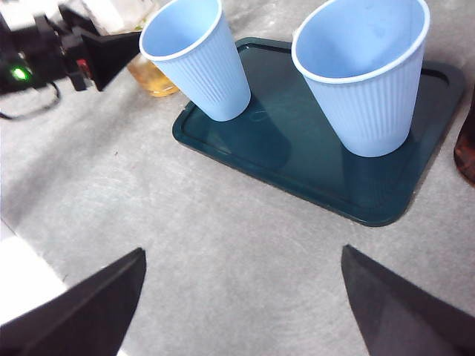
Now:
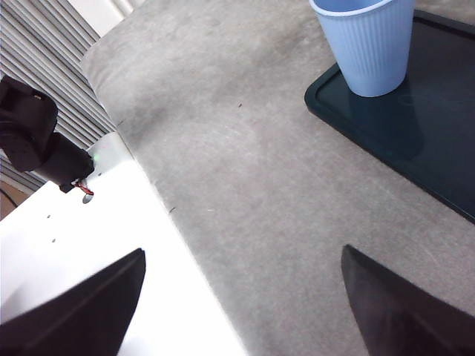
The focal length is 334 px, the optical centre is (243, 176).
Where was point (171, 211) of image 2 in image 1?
[64, 280]
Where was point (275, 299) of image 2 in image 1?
[181, 334]
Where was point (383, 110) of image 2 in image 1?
[239, 129]
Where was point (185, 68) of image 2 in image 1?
[55, 129]
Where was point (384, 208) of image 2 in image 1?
[257, 215]
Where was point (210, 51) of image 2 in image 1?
[78, 107]
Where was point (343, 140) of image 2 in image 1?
[213, 164]
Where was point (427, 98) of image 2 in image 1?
[271, 111]
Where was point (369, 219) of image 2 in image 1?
[247, 230]
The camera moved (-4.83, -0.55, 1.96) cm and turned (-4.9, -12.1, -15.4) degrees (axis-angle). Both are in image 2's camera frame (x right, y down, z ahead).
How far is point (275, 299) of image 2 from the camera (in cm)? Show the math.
Match in image 1: (181, 334)
Lens distortion: small
Without the rotation = (181, 334) rotated by (4.9, 12.1, 15.4) degrees = (219, 285)
Disparity in x = 219 - 275 = -56 px
Pixels from centre = 219 - 243 = -24 px
Depth = (focal length * move right - pixels from centre * move ahead) / disparity = (334 * (-4.83) - (-24) * 1.96) / (-56) = (-1613.22 - (-47.04)) / (-56) = -1566.18 / (-56) = 28.0 cm
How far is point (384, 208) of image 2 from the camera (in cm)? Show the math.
Match in image 1: (257, 215)
Lens distortion: small
Without the rotation = (257, 215) rotated by (4.9, 12.1, 15.4) degrees = (321, 199)
Disparity in x = 321 - 384 = -63 px
Pixels from centre = 321 - 243 = 78 px
Depth = (focal length * move right - pixels from centre * move ahead) / disparity = (334 * (-4.83) - 78 * 1.96) / (-63) = (-1613.22 - 152.88) / (-63) = -1766.1 / (-63) = 28.0 cm
